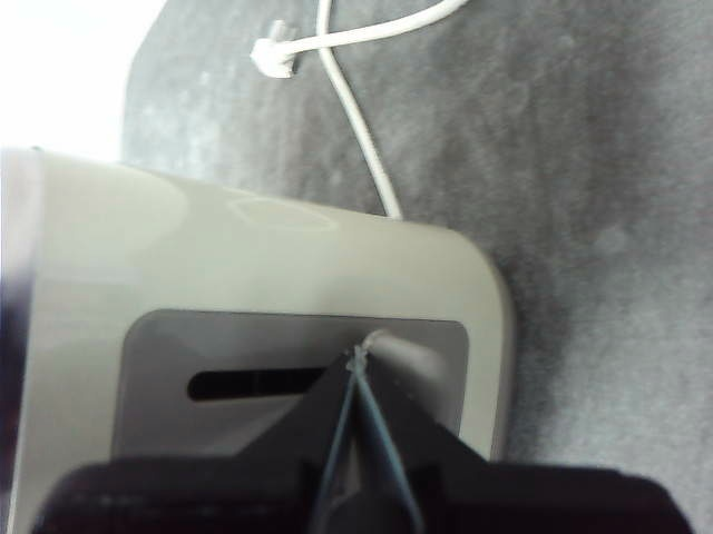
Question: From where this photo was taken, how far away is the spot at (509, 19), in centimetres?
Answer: 22.0 cm

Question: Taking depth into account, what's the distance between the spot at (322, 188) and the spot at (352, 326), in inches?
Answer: 8.0 in

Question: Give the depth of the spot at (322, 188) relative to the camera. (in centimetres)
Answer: 32.8 cm

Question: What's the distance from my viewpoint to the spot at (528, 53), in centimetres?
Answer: 21.1 cm

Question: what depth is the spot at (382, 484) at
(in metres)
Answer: 0.091 m

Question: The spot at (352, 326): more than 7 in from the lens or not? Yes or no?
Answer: No

